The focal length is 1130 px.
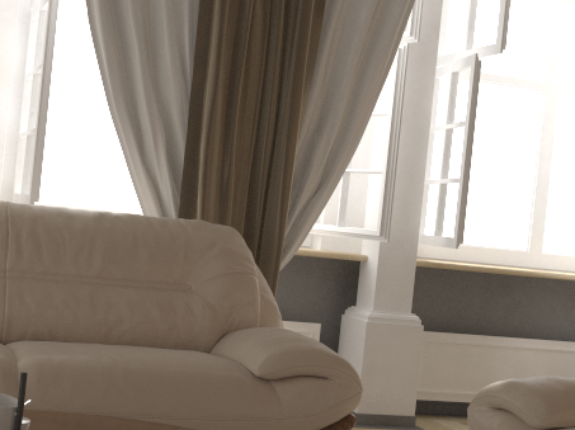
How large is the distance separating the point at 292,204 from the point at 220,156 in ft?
1.39

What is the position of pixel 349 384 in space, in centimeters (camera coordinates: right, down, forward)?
(19, 52, 345)

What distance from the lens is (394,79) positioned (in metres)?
5.19

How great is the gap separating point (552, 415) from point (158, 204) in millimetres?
2116

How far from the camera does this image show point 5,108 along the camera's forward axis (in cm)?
512

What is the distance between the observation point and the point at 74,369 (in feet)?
10.5

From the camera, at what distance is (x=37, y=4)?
5016 millimetres

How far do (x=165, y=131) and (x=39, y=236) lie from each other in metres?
1.07

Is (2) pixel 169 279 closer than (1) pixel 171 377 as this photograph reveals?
No

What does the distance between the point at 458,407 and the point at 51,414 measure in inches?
140

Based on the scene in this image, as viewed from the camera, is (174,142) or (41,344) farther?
(174,142)

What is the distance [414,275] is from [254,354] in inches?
82.4

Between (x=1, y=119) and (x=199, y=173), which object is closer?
(x=199, y=173)

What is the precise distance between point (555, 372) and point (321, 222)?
59.5 inches

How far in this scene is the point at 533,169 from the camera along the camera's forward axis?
6.22m

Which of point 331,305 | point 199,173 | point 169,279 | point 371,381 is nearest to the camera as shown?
point 169,279

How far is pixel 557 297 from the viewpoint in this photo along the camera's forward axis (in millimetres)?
6147

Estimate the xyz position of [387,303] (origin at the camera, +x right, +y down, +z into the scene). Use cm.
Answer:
(48, 42, 540)

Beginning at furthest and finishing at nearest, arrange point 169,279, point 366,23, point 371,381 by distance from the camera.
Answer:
point 371,381 → point 366,23 → point 169,279

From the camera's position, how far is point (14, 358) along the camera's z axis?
3226 mm

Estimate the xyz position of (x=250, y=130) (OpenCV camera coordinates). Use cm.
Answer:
(-16, -36, 473)

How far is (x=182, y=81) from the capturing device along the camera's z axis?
4654mm

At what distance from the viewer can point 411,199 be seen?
17.8ft
